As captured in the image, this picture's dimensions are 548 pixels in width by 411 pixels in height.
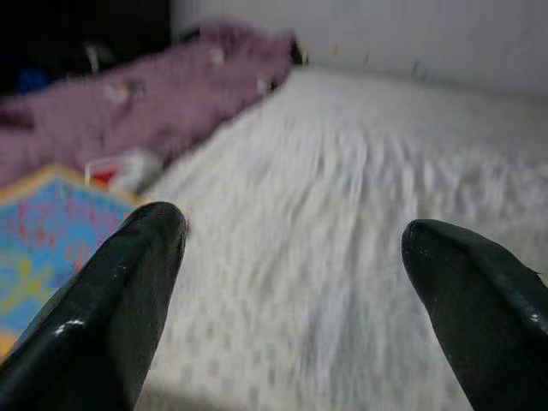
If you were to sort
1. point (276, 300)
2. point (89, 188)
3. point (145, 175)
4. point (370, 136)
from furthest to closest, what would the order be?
point (370, 136)
point (145, 175)
point (89, 188)
point (276, 300)

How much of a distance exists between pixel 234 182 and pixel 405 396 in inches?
12.37

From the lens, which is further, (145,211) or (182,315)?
(182,315)

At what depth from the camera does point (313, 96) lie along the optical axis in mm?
907

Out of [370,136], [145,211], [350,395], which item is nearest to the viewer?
[145,211]

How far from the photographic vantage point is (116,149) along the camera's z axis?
436 mm

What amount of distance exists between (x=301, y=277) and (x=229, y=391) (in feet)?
0.397

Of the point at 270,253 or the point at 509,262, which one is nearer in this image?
the point at 509,262

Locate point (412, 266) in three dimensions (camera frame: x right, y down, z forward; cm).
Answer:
(3.9, 1.7, 9.9)

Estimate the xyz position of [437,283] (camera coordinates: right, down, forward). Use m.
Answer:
(0.039, 0.019, 0.084)

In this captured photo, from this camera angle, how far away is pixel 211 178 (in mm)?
469

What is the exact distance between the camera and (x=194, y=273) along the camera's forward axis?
0.306 meters

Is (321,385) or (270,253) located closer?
(321,385)

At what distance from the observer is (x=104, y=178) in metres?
0.388

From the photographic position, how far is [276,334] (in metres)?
0.258

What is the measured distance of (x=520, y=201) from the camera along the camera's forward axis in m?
0.492

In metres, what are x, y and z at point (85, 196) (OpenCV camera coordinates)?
(-0.190, -0.009, 0.347)

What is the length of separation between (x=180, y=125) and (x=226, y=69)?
45.7cm

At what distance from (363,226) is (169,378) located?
25.6 cm

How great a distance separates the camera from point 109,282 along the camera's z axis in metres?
0.061

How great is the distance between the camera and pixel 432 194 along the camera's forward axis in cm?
48.3

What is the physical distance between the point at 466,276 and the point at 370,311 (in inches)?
8.99
